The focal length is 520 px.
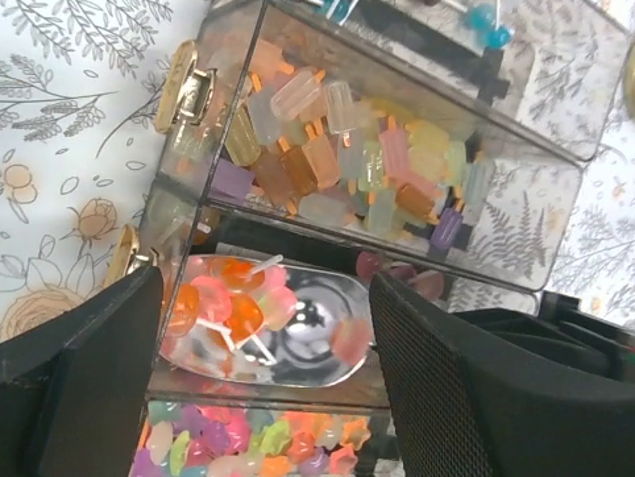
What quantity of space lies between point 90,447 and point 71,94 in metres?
0.169

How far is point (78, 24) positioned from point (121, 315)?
156 millimetres

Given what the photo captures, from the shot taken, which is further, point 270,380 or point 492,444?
point 270,380

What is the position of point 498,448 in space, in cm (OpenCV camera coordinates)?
(2.3, 2.7, 7.0)

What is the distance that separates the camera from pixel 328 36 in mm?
247

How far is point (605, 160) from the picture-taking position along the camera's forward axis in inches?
16.81

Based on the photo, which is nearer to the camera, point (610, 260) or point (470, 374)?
point (470, 374)

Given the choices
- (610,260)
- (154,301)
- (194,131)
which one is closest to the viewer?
(154,301)

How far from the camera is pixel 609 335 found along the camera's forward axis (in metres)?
0.229

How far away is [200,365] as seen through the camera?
0.758 feet

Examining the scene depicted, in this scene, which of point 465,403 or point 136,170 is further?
point 136,170

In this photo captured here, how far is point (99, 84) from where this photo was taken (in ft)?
0.709

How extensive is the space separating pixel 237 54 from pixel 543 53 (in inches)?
10.07

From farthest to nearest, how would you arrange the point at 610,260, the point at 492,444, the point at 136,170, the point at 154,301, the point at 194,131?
the point at 610,260 > the point at 136,170 > the point at 194,131 > the point at 154,301 > the point at 492,444

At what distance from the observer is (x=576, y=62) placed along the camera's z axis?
15.01 inches

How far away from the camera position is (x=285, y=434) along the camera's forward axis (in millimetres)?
306

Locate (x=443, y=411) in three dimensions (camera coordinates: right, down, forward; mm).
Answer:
(21, 29, 90)

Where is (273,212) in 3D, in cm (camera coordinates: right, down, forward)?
(-2.3, -1.3, 26.7)

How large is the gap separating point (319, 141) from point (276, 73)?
4.3cm

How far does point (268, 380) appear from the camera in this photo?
0.253 meters

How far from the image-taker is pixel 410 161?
0.310 meters

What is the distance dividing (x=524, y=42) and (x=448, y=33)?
69mm

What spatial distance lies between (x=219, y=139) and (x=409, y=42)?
160 mm
